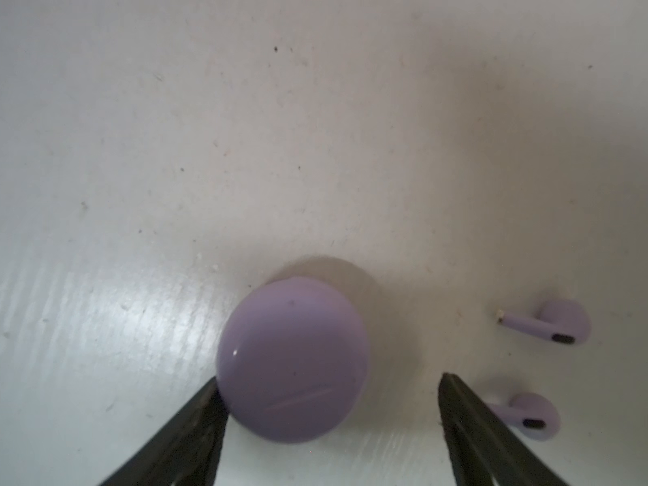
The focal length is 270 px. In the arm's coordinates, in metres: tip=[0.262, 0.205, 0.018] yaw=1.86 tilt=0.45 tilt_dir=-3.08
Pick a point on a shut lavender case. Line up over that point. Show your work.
Shut lavender case: pixel (294, 357)
Where the gripper would land: (332, 391)
Gap right in the picture ≈ -0.013 m
Gap up in the picture ≈ 0.016 m
Picture right, in the arm's axes = (cos(yaw), sin(yaw)) = (cos(1.86), sin(1.86)) = (-0.285, 0.958)
Picture up, in the arm's axes = (-sin(yaw), cos(yaw)) = (-0.958, -0.285)
Move = gap right × picture right + gap up × picture up = -0.013 × (-0.285, 0.958) + 0.016 × (-0.958, -0.285) = (-0.012, -0.017) m
Goal = tip + move = (0.262, 0.205) + (-0.012, -0.017) = (0.250, 0.188) m
Distance to move = √((-0.012)² + (-0.017)²) = 0.021 m
Lined up already (within 0.02 m)? 0.021 ≥ 0.02, so no
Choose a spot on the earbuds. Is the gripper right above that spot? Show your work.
Earbuds: pixel (548, 324)
Where the gripper would land: (332, 391)
Gap right in the picture ≈ 0.080 m
Gap up in the picture ≈ 0.019 m
Picture right, in the arm's axes = (cos(yaw), sin(yaw)) = (cos(1.86), sin(1.86)) = (-0.285, 0.958)
Picture up, in the arm's axes = (-sin(yaw), cos(yaw)) = (-0.958, -0.285)
Move = gap right × picture right + gap up × picture up = 0.080 × (-0.285, 0.958) + 0.019 × (-0.958, -0.285) = (-0.041, 0.071) m
Goal = tip + move = (0.262, 0.205) + (-0.041, 0.071) = (0.221, 0.276) m
Distance to move = √((-0.041)² + 0.071²) = 0.082 m
Lined up (within 0.02 m)? 0.082 ≥ 0.02, so no
